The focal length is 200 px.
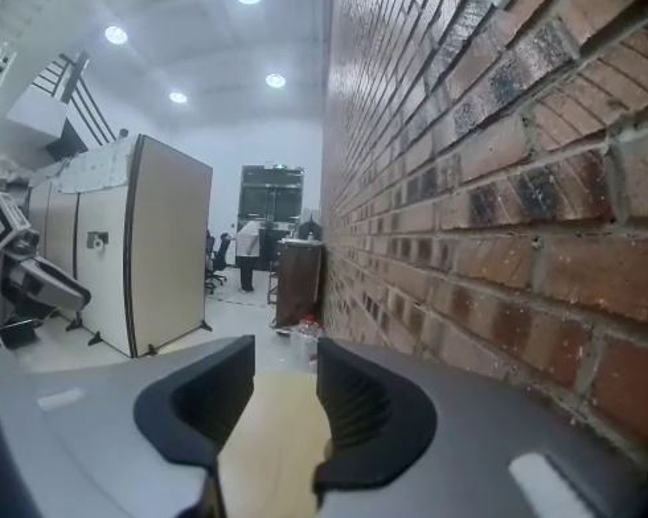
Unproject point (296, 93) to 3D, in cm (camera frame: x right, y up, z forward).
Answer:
(-58.5, 461.8, 445.6)

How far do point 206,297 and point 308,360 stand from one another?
223.0cm

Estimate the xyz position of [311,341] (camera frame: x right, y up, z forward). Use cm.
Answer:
(-8.1, -62.1, 145.8)

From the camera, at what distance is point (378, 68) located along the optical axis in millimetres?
491

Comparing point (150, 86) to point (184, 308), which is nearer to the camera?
point (184, 308)

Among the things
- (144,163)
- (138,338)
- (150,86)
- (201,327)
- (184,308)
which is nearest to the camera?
(144,163)

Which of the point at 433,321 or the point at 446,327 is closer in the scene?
the point at 446,327

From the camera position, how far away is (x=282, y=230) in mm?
5159

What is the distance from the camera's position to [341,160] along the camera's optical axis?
55.89 inches

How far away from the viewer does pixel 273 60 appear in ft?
10.524

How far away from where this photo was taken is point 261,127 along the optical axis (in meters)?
4.528

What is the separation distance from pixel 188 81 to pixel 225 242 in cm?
467.6

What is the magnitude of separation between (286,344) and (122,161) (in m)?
2.219

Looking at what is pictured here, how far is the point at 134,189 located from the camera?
975 mm

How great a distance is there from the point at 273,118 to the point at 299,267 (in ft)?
15.810

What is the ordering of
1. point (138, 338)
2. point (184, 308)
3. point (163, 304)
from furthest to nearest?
point (184, 308) → point (163, 304) → point (138, 338)

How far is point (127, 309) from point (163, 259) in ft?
1.659

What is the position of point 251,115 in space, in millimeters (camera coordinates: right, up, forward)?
(-1864, 3960, 4422)

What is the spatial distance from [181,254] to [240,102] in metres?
5.263

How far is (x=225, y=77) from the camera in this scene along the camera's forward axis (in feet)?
11.440

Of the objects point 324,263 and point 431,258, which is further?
point 324,263

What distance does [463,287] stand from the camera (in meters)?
0.240

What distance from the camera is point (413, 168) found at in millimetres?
372
